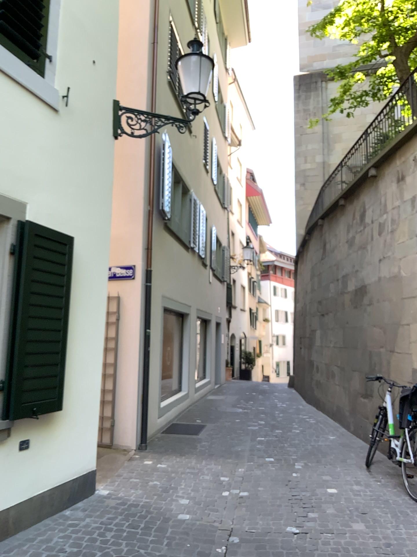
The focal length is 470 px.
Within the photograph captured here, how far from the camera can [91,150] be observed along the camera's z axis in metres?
4.80

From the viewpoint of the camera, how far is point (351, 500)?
4.44m

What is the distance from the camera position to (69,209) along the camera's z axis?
436 centimetres

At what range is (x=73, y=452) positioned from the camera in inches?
171

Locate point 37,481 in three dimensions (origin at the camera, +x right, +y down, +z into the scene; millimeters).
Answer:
(-1420, 1677, 3850)

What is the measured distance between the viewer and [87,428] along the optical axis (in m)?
4.56

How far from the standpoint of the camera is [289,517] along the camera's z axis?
4.09 metres

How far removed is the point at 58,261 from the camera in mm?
3986

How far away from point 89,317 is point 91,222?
965 millimetres

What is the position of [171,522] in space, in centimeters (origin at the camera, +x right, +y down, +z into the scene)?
(-32, 208, 398)

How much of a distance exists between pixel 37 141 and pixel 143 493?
3436mm

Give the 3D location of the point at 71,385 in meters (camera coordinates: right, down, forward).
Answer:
(-1.28, 1.00, 4.34)

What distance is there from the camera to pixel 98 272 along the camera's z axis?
15.7 ft

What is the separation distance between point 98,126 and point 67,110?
2.08ft

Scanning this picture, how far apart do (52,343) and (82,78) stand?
2599 millimetres

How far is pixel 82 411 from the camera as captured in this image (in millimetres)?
4496
